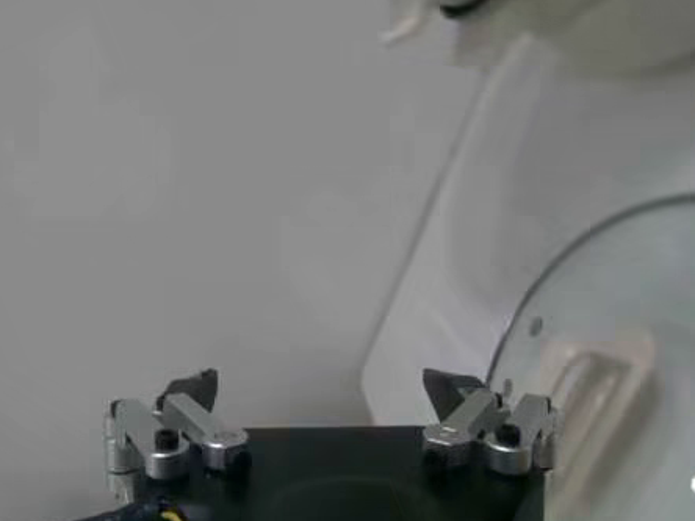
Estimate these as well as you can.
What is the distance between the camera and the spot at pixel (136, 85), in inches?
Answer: Approximately 23.8 inches.
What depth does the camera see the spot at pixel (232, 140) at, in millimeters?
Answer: Approximately 644 millimeters.
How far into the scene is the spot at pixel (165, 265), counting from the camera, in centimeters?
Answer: Approximately 67.4 centimeters.
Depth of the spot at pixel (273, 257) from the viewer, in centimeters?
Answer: Approximately 69.7 centimeters.
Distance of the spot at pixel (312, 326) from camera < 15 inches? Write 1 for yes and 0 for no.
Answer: 0
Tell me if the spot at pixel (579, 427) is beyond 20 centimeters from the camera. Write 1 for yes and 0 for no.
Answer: 1
